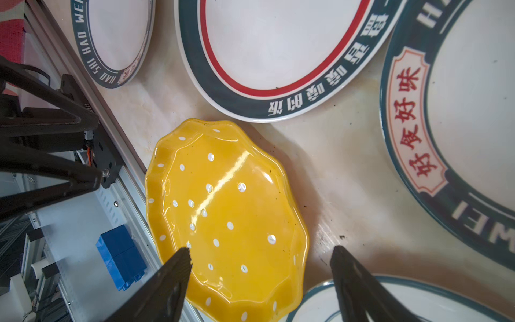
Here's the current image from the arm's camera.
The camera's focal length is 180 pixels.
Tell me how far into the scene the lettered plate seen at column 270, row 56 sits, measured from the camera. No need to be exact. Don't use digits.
One hundred forty-eight millimetres
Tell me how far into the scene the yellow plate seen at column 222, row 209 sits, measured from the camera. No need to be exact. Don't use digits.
One hundred eighty-eight millimetres
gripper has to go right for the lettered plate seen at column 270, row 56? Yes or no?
Yes
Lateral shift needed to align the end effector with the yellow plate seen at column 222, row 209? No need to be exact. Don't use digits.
Thirty-seven millimetres left
